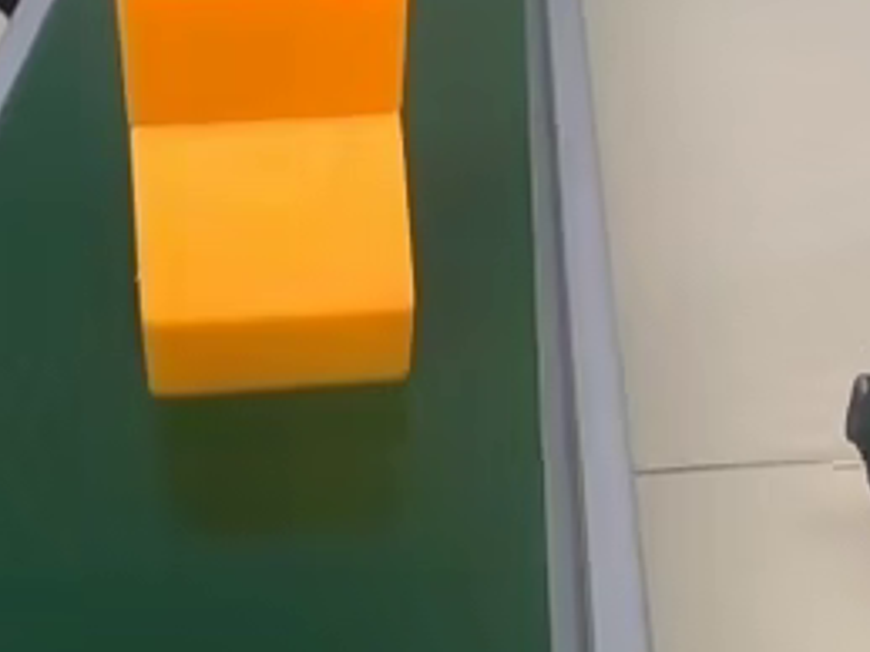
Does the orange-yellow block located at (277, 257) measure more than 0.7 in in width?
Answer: Yes.
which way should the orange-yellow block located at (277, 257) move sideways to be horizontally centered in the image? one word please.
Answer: Right.
